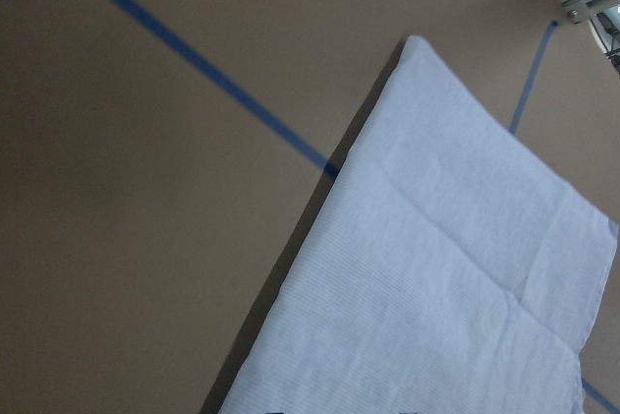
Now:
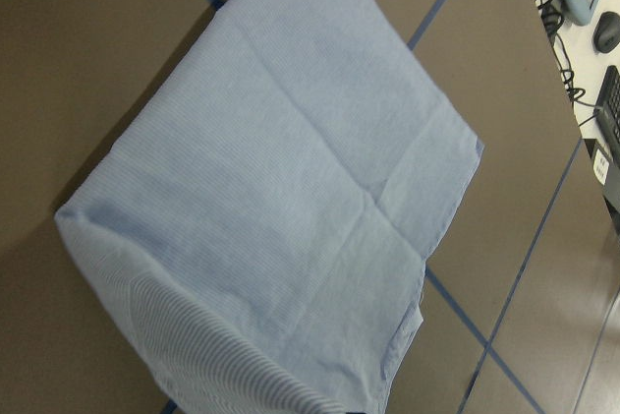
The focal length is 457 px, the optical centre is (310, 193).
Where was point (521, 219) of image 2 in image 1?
out of view
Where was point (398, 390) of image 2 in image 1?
out of view
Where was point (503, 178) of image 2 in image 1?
out of view
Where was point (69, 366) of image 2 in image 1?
out of view
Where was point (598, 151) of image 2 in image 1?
out of view
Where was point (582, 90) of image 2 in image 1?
out of view
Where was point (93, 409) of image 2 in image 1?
out of view
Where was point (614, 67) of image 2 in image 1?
out of view
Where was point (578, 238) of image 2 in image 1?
out of view
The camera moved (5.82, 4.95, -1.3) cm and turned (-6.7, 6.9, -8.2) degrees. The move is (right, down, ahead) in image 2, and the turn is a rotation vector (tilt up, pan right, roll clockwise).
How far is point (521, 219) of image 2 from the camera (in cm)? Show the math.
In image 1: out of view, so can't triangulate
Depth ≈ 67.3 cm
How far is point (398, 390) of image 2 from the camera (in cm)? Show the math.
In image 1: out of view, so can't triangulate
Depth ≈ 51.6 cm
